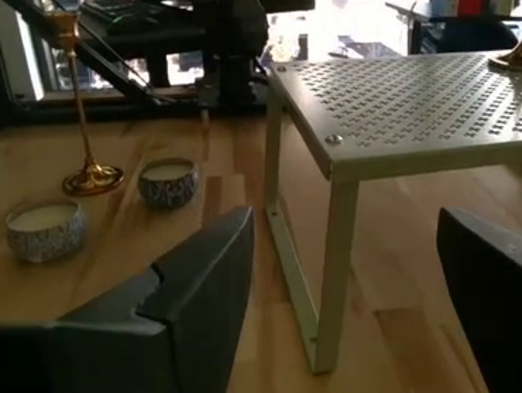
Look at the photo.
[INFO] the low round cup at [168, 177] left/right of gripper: left
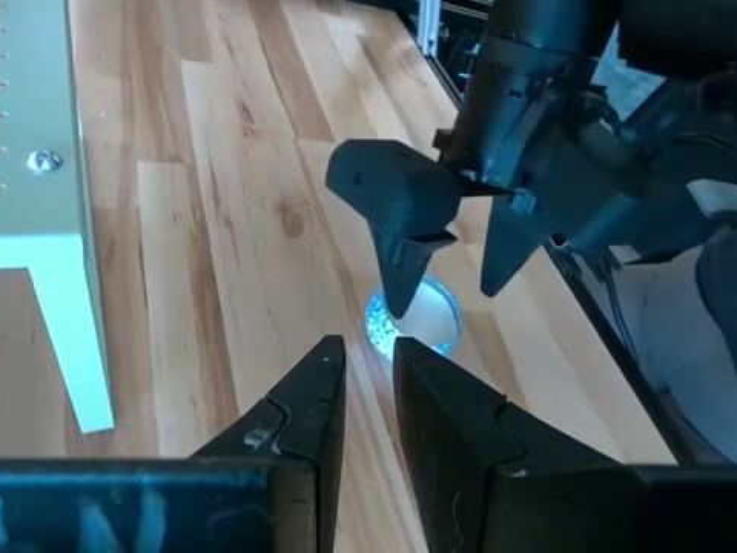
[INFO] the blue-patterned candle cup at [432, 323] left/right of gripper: right
